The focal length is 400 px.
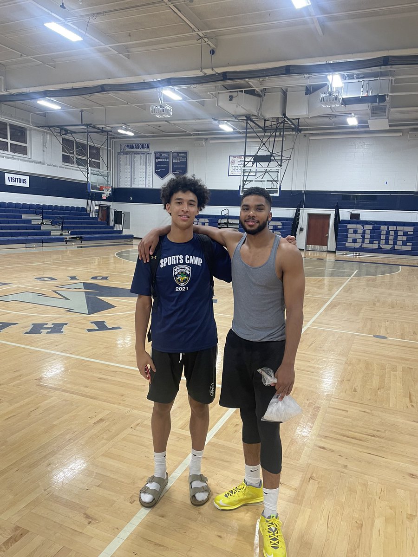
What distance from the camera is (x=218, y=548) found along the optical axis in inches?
71.6

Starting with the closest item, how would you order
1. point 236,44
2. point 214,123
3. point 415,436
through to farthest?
point 415,436
point 236,44
point 214,123

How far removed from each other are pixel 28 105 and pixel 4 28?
8.10 metres

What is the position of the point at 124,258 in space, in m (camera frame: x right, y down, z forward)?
(-2.93, -0.68, 13.70)

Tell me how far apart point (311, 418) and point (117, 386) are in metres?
1.70

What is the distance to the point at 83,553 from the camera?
1.76 metres

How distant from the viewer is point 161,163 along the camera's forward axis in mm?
23625

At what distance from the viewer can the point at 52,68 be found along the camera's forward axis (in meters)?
12.9

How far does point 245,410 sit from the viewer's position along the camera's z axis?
2064mm

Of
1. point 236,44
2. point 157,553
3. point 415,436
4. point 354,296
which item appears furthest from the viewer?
point 236,44

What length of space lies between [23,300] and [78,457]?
502cm

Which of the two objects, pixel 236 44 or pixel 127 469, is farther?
pixel 236 44

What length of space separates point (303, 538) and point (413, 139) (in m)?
20.5

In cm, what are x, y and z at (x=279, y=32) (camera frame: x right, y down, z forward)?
(170, -595, 955)

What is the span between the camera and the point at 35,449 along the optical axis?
101 inches

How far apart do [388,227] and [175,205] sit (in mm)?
19371

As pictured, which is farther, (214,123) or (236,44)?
(214,123)

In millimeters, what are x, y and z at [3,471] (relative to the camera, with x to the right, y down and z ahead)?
(-1207, 1139, 2328)

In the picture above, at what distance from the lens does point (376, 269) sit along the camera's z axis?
1409 centimetres

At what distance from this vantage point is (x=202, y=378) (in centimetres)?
209

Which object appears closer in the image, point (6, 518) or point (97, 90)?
point (6, 518)

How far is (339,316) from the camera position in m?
6.59

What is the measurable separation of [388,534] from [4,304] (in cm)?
630
